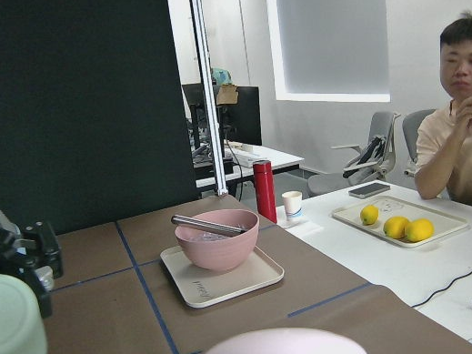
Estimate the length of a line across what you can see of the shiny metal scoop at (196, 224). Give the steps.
Real size ~ 17.2 cm
Edges: (171, 219), (241, 233)
Size in the image = sqrt((241 - 171)**2 + (233 - 219)**2) = 71 px
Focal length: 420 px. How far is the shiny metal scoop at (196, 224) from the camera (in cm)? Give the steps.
Depth = focal length * real size / size in the image = 420 * 17.2 / 71 = 101.7 cm
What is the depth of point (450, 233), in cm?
123.6
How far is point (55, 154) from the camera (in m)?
1.332
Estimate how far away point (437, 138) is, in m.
1.571
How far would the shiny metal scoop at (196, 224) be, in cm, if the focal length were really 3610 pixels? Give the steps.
Depth = focal length * real size / size in the image = 3610 * 17.2 / 71 = 874.5 cm
